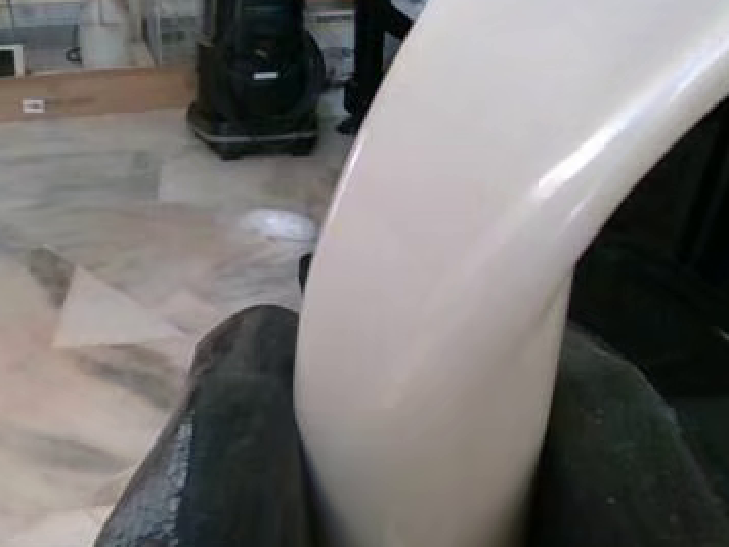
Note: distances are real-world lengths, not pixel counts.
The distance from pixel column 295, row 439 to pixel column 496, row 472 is 0.016 meters.
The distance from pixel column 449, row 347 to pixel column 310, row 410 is 0.012 meters.
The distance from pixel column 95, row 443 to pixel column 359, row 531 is 1.007 meters.
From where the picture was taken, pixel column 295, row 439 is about 0.064 meters away.
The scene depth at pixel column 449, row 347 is 0.058 meters.
